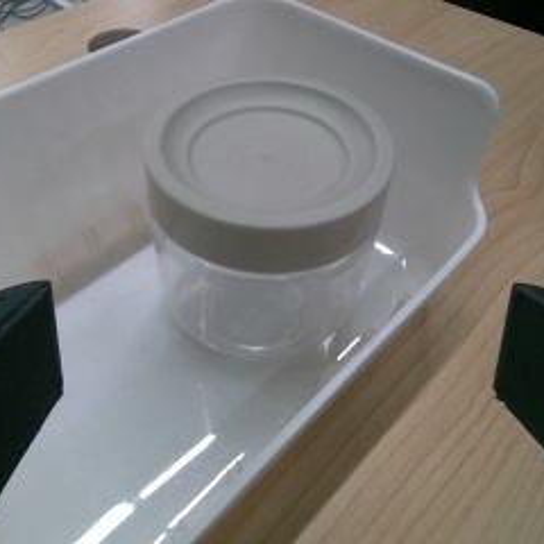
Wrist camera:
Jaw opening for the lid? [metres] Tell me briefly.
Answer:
Around 0.072 meters, I'd say.
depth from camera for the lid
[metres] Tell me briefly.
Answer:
0.157 meters.
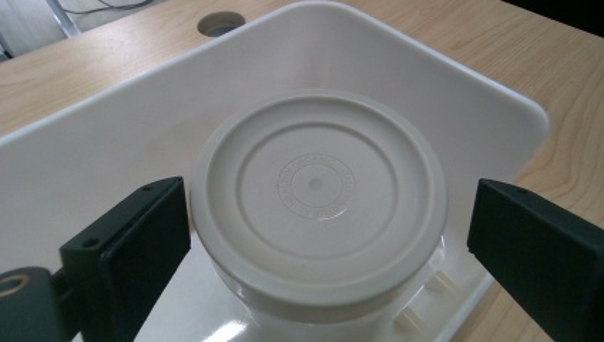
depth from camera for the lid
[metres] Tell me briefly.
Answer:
0.097 meters.
